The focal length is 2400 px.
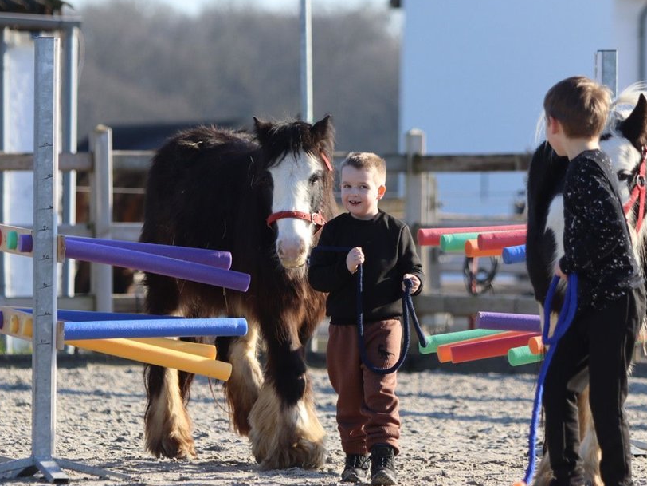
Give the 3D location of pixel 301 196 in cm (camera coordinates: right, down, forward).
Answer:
(-9, -20, 1016)

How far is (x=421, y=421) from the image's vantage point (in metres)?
14.8

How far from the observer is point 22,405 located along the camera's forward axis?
15.7m

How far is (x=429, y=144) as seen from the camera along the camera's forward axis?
50019 mm

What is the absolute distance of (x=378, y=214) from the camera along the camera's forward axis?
1051cm

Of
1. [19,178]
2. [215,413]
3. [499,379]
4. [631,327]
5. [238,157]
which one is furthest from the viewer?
[19,178]

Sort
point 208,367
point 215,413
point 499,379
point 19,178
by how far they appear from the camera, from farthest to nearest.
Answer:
point 19,178 → point 499,379 → point 215,413 → point 208,367

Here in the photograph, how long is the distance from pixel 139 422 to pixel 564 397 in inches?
252

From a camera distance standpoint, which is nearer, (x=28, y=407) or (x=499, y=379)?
(x=28, y=407)

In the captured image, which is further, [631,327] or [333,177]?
[333,177]

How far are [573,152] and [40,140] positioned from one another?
8.95 ft

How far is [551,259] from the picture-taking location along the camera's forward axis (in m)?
8.73

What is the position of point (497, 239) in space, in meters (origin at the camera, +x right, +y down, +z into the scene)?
(0.76, -0.02, 10.46)

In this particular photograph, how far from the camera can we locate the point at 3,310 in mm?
10565

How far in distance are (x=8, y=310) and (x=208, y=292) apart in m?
1.76

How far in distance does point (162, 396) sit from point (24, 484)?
223 cm

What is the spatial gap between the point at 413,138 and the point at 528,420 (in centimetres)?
626

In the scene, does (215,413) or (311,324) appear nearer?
(311,324)

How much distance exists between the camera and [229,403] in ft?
40.7

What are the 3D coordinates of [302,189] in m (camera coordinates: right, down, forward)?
(-0.09, -0.23, 10.19)

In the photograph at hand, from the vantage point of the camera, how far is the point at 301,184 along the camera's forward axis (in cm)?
1020

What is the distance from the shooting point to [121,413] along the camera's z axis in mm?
15110

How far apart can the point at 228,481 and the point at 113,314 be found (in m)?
1.33
